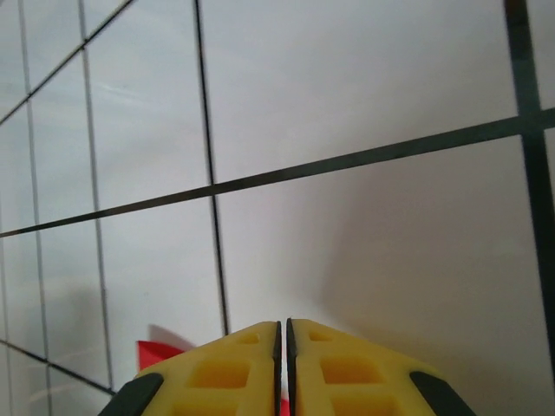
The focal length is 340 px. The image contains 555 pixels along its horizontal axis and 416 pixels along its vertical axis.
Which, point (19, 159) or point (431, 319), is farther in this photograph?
point (19, 159)

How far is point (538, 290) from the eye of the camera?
0.071 meters

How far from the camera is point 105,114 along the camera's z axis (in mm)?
184

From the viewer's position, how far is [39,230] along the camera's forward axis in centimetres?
25.2

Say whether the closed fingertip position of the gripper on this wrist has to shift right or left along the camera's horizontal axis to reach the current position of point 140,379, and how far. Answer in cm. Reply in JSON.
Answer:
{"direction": "left", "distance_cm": 2.7}

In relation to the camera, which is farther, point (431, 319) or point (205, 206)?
point (205, 206)

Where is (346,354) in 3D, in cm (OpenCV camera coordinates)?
(1.4, 2.9, 7.0)

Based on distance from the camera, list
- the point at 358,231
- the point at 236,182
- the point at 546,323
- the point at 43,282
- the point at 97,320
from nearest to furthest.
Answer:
1. the point at 546,323
2. the point at 358,231
3. the point at 236,182
4. the point at 97,320
5. the point at 43,282

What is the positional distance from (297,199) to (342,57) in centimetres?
4.3

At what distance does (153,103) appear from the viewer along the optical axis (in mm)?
156

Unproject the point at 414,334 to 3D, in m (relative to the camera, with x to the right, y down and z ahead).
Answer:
(0.035, 0.031, 0.087)

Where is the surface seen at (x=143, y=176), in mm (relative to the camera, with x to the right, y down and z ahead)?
(-63, -17, 162)

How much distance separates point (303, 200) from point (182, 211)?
0.061 meters

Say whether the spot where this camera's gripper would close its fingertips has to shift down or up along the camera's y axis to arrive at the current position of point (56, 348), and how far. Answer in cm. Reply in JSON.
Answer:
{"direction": "down", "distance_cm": 6.2}

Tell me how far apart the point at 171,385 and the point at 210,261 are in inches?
2.96

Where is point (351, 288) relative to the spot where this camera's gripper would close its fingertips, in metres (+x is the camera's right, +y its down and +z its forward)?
(0.019, -0.013, 0.004)

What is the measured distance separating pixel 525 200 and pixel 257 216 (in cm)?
7.6

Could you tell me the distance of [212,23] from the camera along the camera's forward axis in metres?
0.130

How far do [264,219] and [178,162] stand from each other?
0.053m

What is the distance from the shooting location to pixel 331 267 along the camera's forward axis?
0.332 feet

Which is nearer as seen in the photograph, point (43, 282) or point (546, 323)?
point (546, 323)

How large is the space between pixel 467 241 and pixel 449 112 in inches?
1.21

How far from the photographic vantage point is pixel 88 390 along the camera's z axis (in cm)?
20.8

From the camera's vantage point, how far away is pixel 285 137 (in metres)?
0.110

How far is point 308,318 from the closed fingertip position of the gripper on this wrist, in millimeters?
16

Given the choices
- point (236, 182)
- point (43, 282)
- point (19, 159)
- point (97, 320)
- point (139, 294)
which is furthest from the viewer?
point (19, 159)

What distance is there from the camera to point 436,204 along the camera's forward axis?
0.083m
